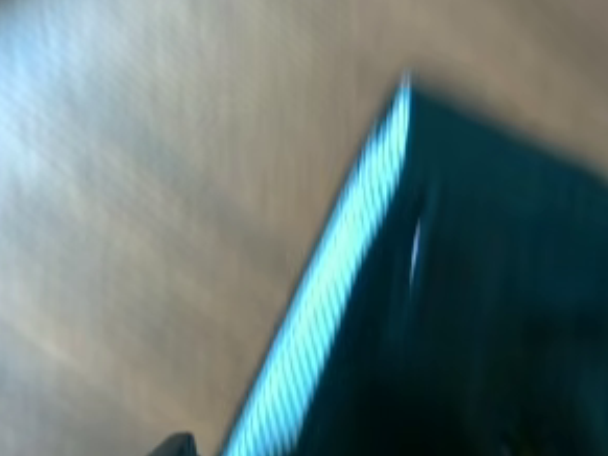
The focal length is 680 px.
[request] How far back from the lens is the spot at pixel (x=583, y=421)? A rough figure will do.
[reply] 18 centimetres
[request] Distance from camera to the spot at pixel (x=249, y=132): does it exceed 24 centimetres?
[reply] No
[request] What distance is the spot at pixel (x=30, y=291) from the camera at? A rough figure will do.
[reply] 15 centimetres
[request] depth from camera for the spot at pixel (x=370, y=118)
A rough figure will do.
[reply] 17 centimetres
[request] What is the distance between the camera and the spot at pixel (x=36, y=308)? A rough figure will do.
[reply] 15 centimetres
